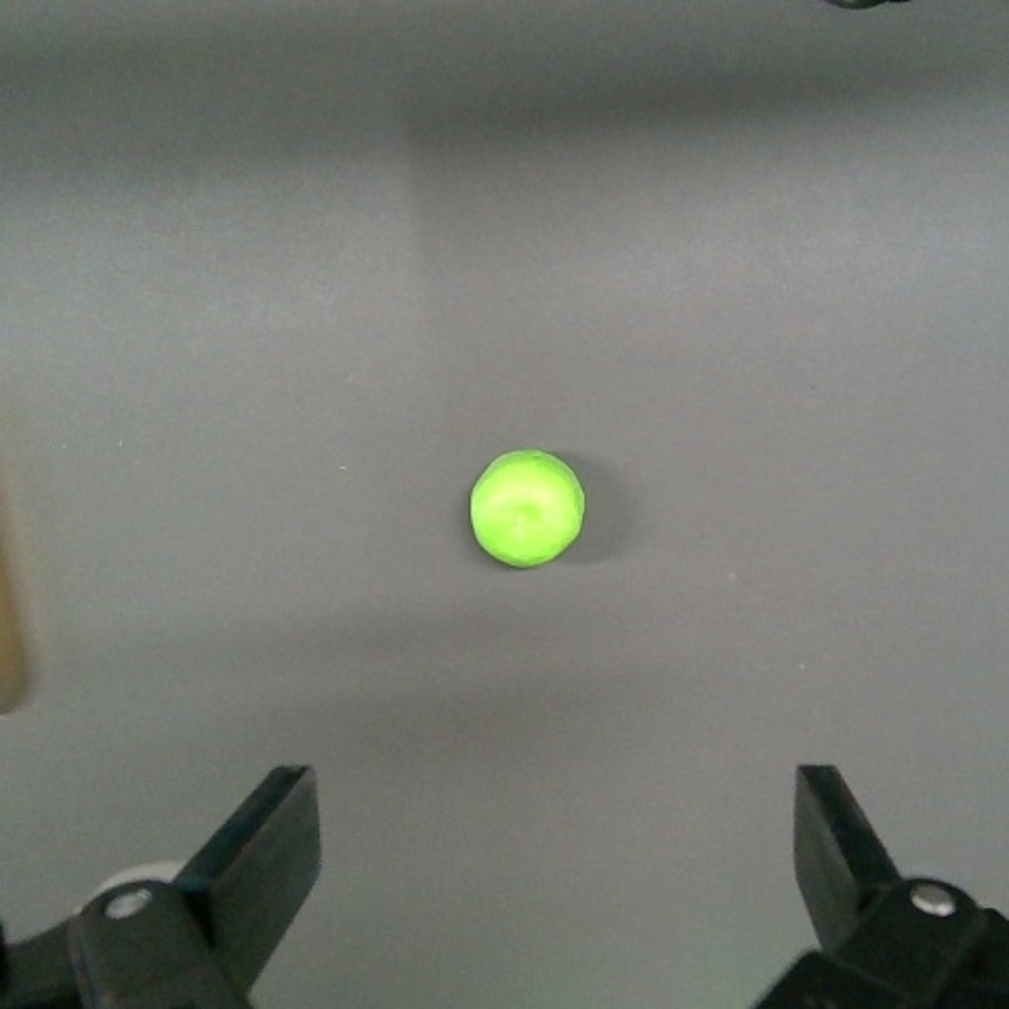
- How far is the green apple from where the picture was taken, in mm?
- 520 mm
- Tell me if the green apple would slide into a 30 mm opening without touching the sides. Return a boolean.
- false
